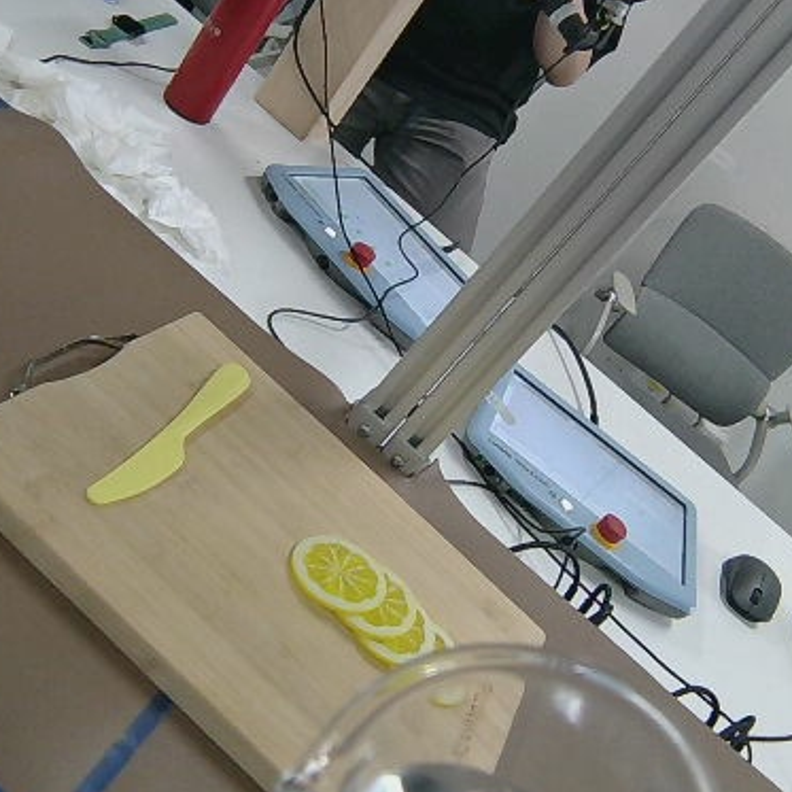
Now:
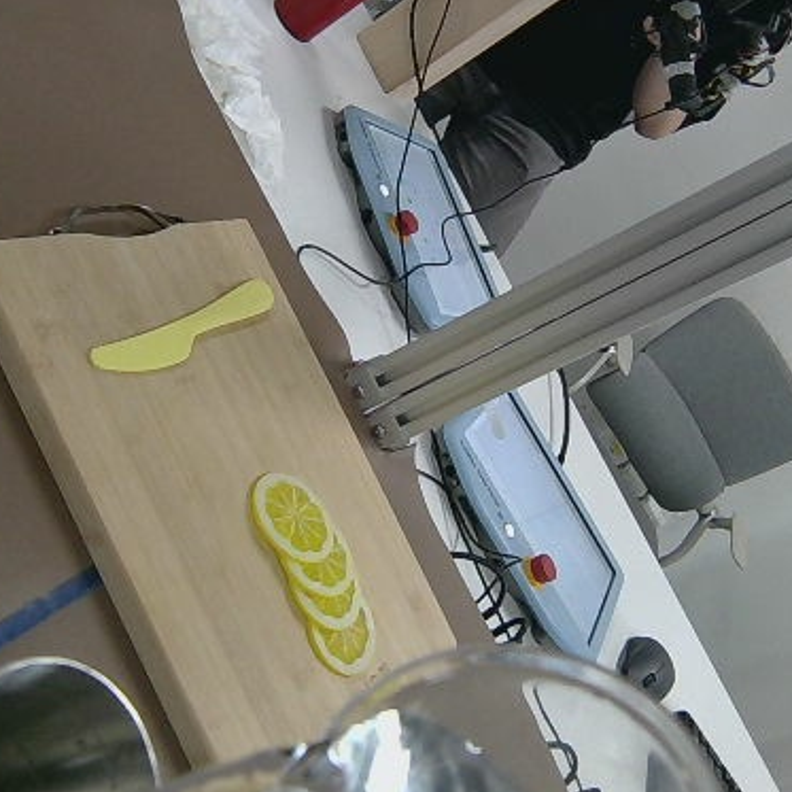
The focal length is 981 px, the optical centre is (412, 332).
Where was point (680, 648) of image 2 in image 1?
[777, 554]
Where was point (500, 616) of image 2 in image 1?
[584, 588]
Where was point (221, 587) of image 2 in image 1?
[291, 665]
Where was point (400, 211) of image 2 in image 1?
[351, 245]
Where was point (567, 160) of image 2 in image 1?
[498, 136]
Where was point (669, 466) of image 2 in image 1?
[710, 383]
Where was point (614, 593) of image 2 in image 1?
[691, 526]
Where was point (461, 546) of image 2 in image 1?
[525, 537]
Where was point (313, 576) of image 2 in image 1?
[377, 622]
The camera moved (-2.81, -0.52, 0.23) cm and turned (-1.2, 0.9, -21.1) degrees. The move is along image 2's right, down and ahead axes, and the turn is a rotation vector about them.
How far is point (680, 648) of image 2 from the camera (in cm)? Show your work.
Same point in image 1: (777, 554)
Lens distortion: small
Corrected for the turn = (777, 554) rotated by (1.2, -0.9, 21.1) degrees = (659, 644)
Parallax in x = 659 − 680 = -21 px
Pixels from centre = 659 − 412 = 247 px
Depth = (focal length × move right − pixels from centre × move ahead) / parallax = (981 × (-2.81) − 247 × 0.23) / (-21) = (-2756.61 − 56.81) / (-21) = -2813.42 / (-21) = 134.0 cm
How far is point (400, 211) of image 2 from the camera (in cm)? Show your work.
Same point in image 1: (351, 245)
Lens distortion: small
Corrected for the turn = (351, 245) rotated by (1.2, -0.9, 21.1) degrees = (375, 206)
Parallax in x = 375 − 400 = -25 px
Pixels from centre = 375 − 412 = -37 px
Depth = (focal length × move right − pixels from centre × move ahead) / parallax = (981 × (-2.81) − (-37) × 0.23) / (-25) = (-2756.61 − (-8.51)) / (-25) = -2748.1 / (-25) = 109.9 cm
